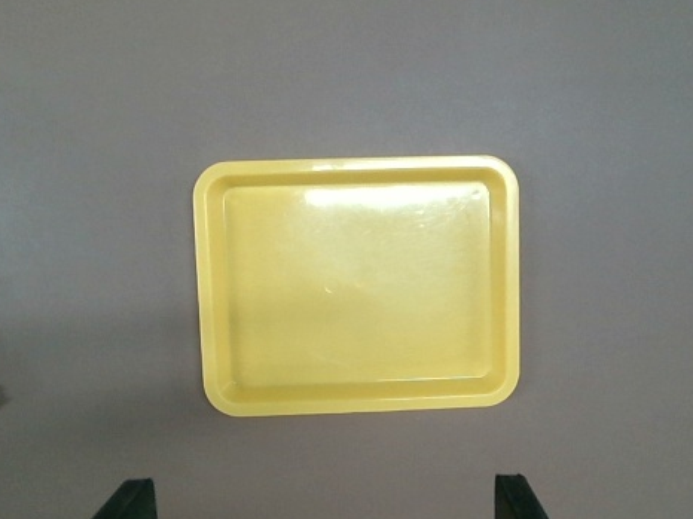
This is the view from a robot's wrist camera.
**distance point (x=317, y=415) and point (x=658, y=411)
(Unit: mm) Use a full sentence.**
A straight line from point (x=317, y=415) to point (x=658, y=411) would be 382 millimeters long.

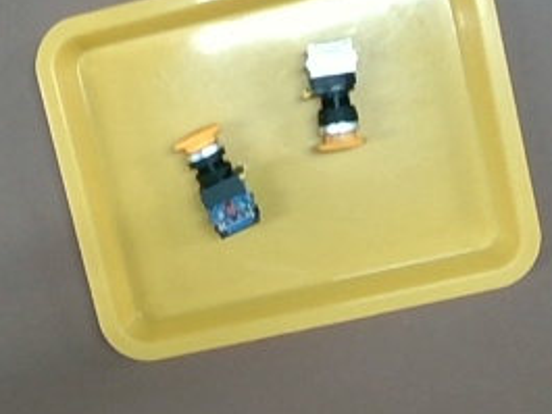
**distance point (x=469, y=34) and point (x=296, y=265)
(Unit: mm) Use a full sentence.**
A straight line from point (x=469, y=34) to point (x=296, y=265) would be 215 millimeters long.

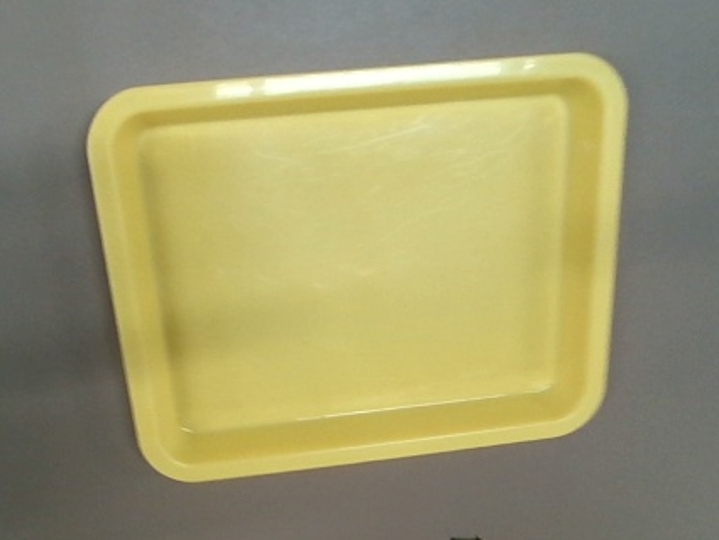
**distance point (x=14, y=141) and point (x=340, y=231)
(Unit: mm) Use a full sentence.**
A straight line from point (x=14, y=141) to point (x=340, y=231) would be 213 millimeters long.

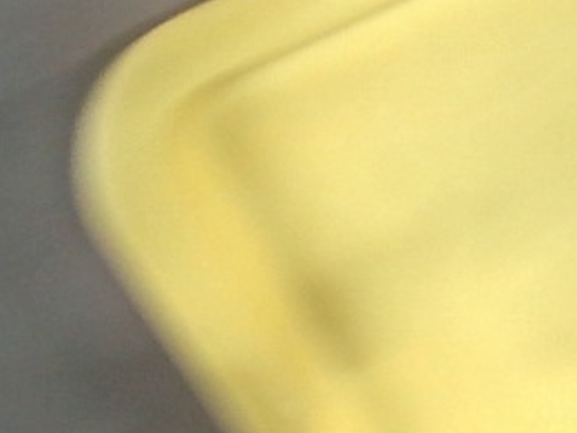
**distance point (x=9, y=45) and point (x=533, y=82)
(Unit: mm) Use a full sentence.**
A straight line from point (x=9, y=45) to point (x=533, y=82) would be 125 millimeters long.

